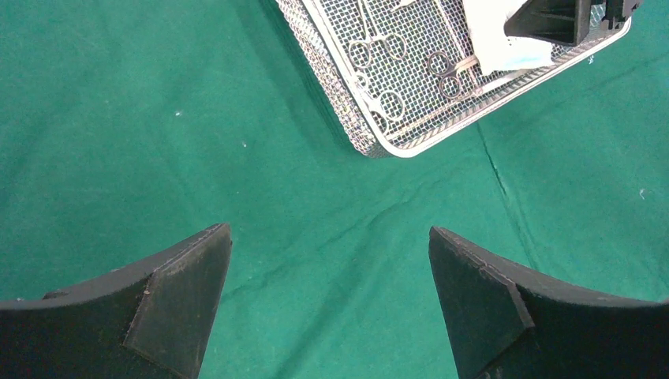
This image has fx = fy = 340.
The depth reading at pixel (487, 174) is 379 mm.
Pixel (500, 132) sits 388 mm from the camera.
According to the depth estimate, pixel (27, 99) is 256 mm from the camera.
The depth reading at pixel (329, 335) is 312 mm.
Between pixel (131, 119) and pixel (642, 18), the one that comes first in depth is pixel (131, 119).
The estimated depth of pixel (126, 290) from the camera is 77 mm.
